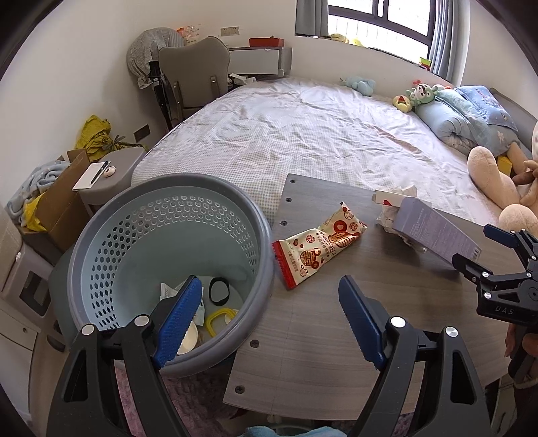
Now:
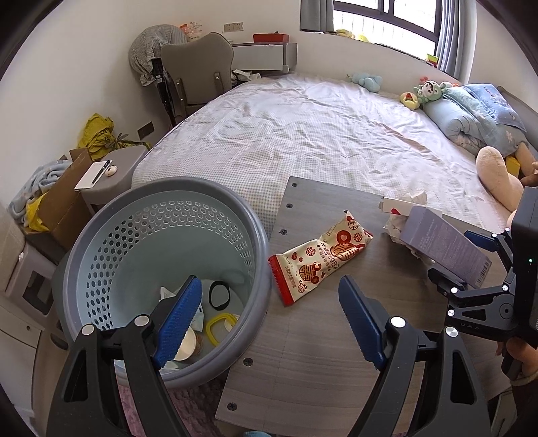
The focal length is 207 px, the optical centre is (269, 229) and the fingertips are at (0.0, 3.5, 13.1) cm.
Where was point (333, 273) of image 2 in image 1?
[332, 259]
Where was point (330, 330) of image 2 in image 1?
[332, 312]
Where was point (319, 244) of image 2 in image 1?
[318, 233]
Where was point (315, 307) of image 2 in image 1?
[316, 290]
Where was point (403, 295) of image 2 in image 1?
[398, 281]
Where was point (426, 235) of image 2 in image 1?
[416, 223]
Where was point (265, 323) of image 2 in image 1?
[269, 306]
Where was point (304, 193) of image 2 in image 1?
[302, 188]
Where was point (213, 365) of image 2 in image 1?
[216, 350]
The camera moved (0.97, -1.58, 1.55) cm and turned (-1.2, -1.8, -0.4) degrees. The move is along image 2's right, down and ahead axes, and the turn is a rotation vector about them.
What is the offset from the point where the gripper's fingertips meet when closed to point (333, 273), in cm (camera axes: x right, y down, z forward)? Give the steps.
In image 1: (332, 259)
Lens distortion: small
Corrected for the turn = (332, 259) rotated by (1.2, 1.8, 0.4) degrees = (339, 255)
Disparity in y = 255 - 273 = -18 px
Pixels from centre = 255 - 229 = 26 px
Depth = (focal length * move down - pixels from centre * move ahead) / disparity = (207 * (-1.58) - 26 * 1.55) / (-18) = (-327.06 - 40.3) / (-18) = -367.36 / (-18) = 20.4 cm
Right of the camera ~ 6.6 cm
Down from the camera ~ 4.5 cm
From the fingertips = (right, down, depth) - fingertips = (6.6, 4.5, 20.4) - (0.0, 3.5, 13.1) = (6.6, 1.0, 7.3) cm
Is that point where the fingertips would close? no
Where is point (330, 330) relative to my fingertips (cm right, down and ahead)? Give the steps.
In image 1: (332, 312)
Lens distortion: too large to triangulate
Estimated depth ~ 17.1 cm
Right of the camera ~ 5.6 cm
Down from the camera ~ 9.4 cm
From the fingertips = (right, down, depth) - fingertips = (5.6, 9.4, 17.1) - (0.0, 3.5, 13.1) = (5.6, 5.9, 4.0) cm
Is that point where the fingertips would close? no
